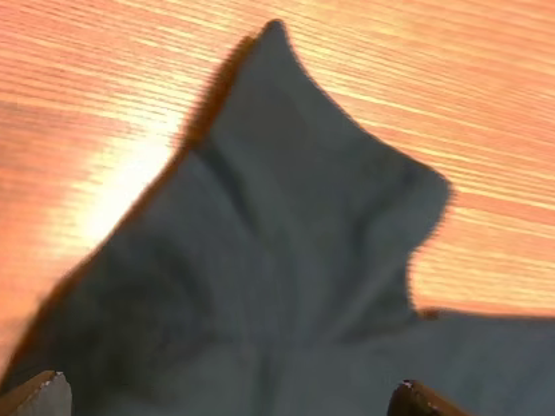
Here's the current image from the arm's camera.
Question: I need the distance between the fingertips and the black fabric seen at 236,336.
Answer: roughly 5.7 inches

